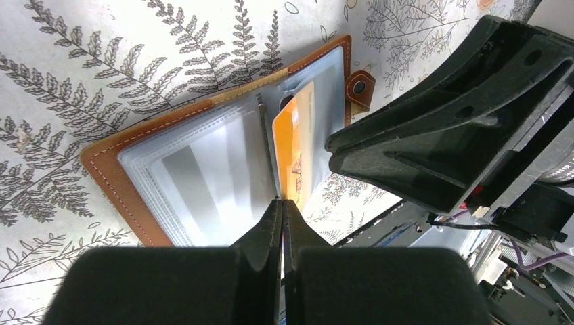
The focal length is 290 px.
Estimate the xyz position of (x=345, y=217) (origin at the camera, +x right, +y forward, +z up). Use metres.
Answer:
(0.057, 0.292, -0.052)

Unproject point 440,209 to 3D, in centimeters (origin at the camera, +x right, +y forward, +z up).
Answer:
(9.2, 17.4, -2.6)

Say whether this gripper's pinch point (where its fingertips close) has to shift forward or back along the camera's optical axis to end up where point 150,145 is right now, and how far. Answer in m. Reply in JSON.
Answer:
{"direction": "back", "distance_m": 0.020}

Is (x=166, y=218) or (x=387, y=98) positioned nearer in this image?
(x=166, y=218)

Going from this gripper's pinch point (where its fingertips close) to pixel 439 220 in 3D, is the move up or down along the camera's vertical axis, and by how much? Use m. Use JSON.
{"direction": "down", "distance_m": 0.070}

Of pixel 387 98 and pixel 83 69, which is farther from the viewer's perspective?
pixel 387 98

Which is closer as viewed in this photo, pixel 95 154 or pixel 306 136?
pixel 95 154

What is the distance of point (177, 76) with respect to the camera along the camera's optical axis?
0.425 ft

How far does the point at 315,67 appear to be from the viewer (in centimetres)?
16.8

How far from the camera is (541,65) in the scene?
0.124 metres

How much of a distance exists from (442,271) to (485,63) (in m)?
0.174

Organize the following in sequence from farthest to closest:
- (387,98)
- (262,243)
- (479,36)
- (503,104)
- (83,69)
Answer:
(387,98)
(479,36)
(503,104)
(83,69)
(262,243)

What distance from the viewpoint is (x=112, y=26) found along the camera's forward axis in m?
0.107

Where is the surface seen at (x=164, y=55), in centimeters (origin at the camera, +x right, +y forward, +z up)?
(-5.2, 12.2, 4.7)

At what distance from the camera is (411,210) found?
41.1 cm

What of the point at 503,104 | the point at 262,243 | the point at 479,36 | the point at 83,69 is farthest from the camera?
the point at 479,36

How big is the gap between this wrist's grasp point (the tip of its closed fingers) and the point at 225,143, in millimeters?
45

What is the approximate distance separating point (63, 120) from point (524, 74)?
19.3 centimetres

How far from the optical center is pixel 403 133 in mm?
161

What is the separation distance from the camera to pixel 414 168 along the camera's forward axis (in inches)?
6.94

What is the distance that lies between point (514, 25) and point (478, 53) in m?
0.020

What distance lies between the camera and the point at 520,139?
0.462 feet

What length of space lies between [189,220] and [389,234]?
1.017 feet

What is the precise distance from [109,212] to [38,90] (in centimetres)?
6.1

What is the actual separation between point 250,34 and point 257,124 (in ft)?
0.158

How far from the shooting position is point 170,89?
13.0 centimetres

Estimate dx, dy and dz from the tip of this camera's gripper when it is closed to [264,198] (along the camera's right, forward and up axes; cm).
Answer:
(-1.4, 4.9, -0.4)
